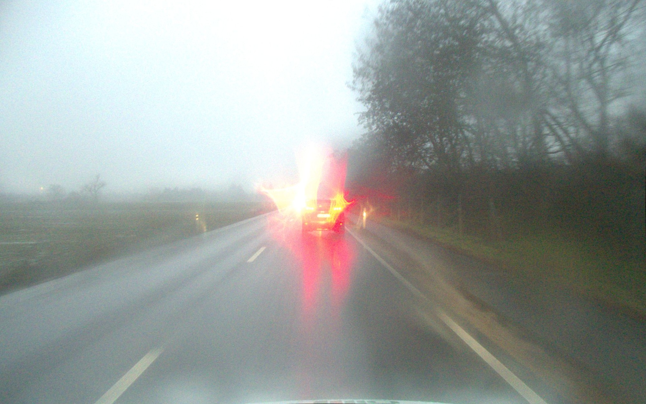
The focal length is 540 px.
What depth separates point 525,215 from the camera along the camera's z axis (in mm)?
22186

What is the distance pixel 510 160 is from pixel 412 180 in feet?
108

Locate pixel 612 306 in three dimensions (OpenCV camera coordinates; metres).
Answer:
(4.78, 1.73, 9.15)

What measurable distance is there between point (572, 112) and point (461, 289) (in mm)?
10658

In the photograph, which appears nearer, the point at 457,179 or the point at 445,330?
the point at 445,330

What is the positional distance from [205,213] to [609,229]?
1959 cm

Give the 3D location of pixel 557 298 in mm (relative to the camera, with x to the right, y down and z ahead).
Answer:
(4089, 1696, 9706)

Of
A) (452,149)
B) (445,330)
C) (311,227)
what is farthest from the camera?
(452,149)

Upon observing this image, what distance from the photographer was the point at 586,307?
8.98m

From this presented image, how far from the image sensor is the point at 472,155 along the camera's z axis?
97.7ft

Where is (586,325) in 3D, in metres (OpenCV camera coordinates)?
(3.64, 1.70, 7.65)

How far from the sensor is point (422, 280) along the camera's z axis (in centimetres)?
1121

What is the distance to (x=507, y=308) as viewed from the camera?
8695 mm

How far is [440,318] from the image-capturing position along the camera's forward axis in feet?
23.2

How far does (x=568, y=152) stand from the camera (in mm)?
15102

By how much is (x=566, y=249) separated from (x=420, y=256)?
3.99 meters

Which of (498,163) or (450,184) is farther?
(450,184)

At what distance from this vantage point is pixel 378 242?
1970cm

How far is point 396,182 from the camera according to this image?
5357 cm

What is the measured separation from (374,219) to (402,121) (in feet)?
21.2

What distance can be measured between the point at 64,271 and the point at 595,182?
45.4ft

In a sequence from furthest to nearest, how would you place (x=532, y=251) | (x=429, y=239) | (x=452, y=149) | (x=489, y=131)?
(x=452, y=149) → (x=489, y=131) → (x=429, y=239) → (x=532, y=251)

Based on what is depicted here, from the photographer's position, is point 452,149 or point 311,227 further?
point 452,149
